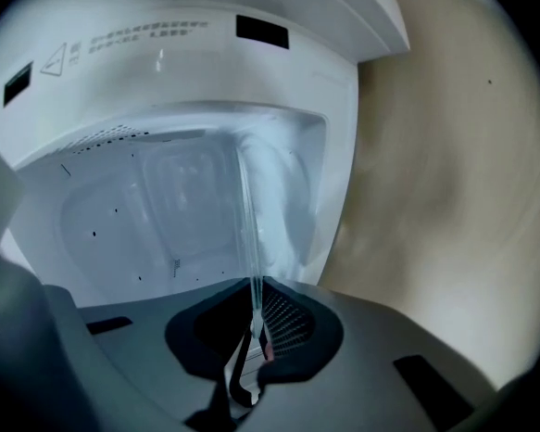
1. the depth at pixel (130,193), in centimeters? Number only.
16.3
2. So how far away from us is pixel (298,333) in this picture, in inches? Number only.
2.8
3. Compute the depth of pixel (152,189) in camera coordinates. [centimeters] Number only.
19.2
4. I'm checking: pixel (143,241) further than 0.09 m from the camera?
yep
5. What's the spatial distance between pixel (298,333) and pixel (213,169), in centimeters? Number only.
24.6
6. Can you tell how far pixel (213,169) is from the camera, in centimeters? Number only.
22.4
